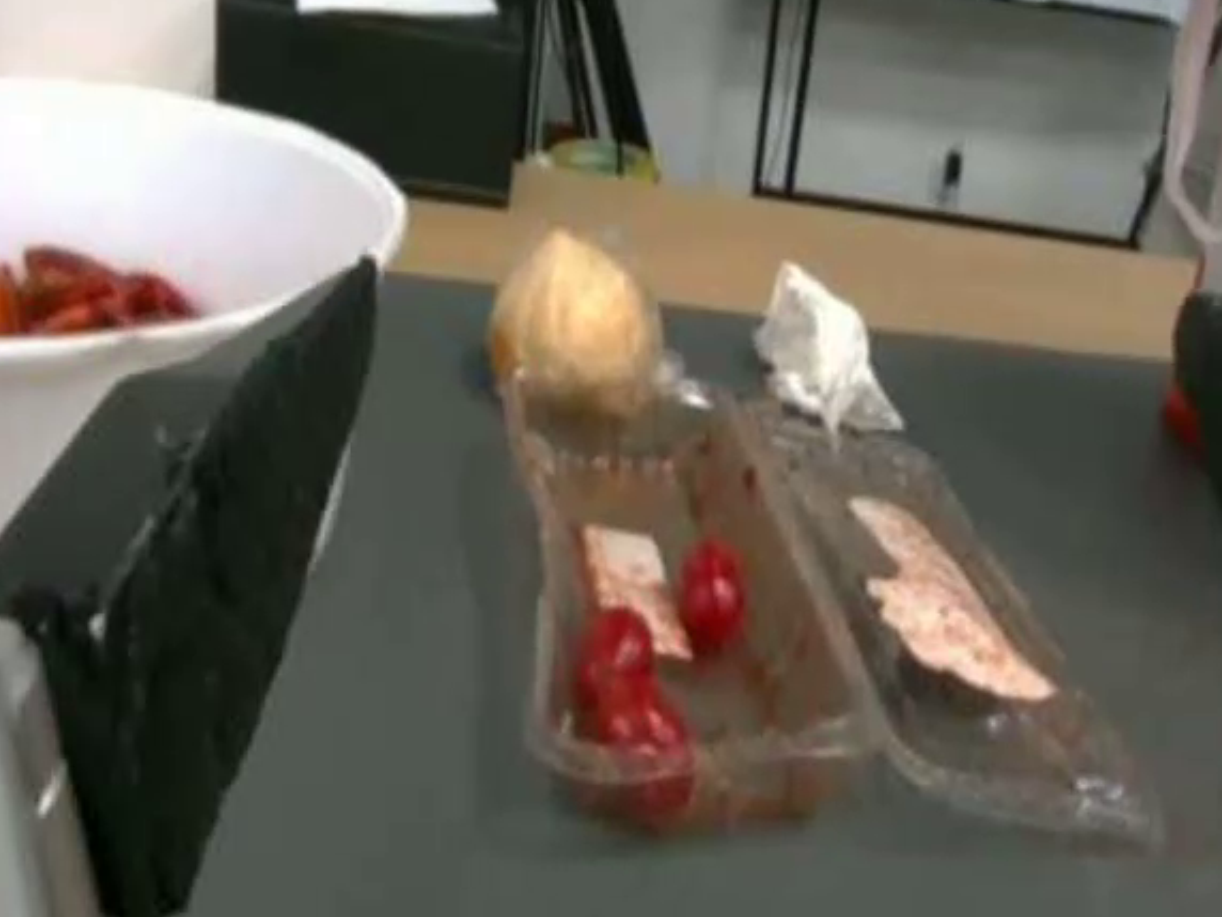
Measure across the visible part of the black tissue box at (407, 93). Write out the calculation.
Real span ≈ 19.8 cm
Edge pixels: (217, 50), (519, 119)
Span in the image = √((519 - 217)² + (119 - 50)²) = 310 px
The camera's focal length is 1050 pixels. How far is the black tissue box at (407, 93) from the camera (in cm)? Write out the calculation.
Distance = focal length × real span / span in the image = 1050 × 19.8 / 310 = 67.1 cm
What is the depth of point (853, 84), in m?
3.51
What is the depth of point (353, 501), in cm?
39.7
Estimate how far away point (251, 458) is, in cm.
9.4
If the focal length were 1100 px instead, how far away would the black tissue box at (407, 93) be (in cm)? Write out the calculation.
Distance = focal length × real span / span in the image = 1100 × 19.8 / 310 = 70.3 cm
